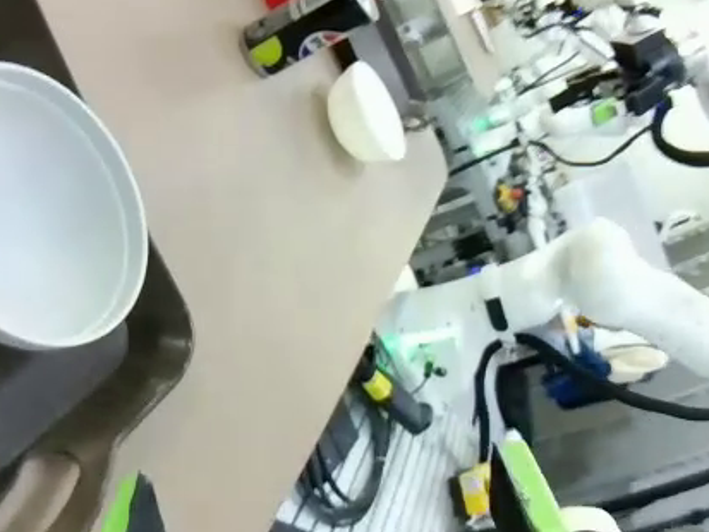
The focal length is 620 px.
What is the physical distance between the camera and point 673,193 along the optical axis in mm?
3692

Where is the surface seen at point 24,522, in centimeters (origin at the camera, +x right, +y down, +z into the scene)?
(-12.2, 9.9, 19.9)

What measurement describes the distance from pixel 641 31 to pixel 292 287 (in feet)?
1.848

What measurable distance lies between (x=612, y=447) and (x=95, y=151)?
4499mm

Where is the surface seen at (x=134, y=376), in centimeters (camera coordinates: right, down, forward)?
(-10.4, 5.4, 28.1)

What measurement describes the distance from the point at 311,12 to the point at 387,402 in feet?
1.734

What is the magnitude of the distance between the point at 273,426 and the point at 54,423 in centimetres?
16.8

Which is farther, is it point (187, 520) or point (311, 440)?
point (311, 440)

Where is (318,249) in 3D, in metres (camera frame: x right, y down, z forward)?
(-0.030, -0.014, 0.525)

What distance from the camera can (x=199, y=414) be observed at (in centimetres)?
32.6

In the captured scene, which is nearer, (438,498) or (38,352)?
(38,352)

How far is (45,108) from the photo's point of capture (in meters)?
0.228

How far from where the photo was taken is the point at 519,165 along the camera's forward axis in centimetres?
290.7

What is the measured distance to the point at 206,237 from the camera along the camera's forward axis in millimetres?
386

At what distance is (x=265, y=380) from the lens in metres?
0.393

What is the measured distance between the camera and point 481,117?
2714 millimetres

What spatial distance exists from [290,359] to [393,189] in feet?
1.290

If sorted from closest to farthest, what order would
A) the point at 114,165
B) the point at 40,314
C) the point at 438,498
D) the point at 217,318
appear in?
1. the point at 40,314
2. the point at 114,165
3. the point at 217,318
4. the point at 438,498

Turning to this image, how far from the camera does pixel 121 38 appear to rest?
1.199ft

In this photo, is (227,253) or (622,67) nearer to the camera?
(227,253)

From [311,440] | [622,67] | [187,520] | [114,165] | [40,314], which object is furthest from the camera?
[622,67]

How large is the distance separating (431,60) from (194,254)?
2431 millimetres

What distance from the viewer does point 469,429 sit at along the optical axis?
119.2 cm
